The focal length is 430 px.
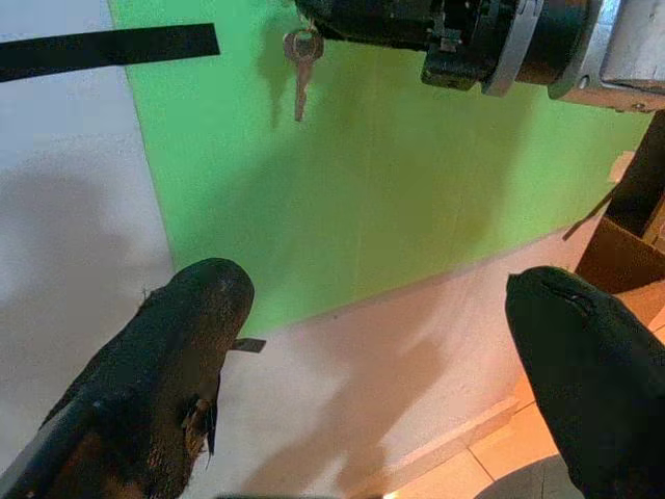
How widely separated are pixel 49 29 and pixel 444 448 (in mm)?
892

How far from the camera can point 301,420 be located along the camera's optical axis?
1.750 ft

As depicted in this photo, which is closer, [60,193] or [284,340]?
[60,193]

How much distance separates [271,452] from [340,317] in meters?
0.23

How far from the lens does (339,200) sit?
0.36m

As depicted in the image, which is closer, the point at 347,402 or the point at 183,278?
the point at 183,278

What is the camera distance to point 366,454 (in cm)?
71.7

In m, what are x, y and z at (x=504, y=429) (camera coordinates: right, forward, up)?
(0.375, 0.929, -0.387)

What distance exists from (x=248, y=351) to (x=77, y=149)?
23.8cm

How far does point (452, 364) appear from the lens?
0.67 metres

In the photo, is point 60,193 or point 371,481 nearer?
point 60,193

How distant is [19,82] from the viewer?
0.21 m

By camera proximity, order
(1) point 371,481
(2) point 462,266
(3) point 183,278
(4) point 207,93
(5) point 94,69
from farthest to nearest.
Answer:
(1) point 371,481 > (2) point 462,266 > (4) point 207,93 > (5) point 94,69 > (3) point 183,278

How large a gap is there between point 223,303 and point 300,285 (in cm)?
30.6

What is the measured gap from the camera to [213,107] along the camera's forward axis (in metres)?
0.27

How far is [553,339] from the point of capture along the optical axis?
8.2cm

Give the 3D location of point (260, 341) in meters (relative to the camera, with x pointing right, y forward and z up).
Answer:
(-0.073, 0.408, -0.084)

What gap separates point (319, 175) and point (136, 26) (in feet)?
0.51

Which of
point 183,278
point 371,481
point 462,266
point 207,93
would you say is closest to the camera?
point 183,278

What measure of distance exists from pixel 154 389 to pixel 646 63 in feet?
0.69

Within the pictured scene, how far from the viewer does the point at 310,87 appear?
0.941ft

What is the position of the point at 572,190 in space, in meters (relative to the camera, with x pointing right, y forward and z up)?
(0.303, 0.534, 0.084)

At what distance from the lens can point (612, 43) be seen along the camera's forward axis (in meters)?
0.17
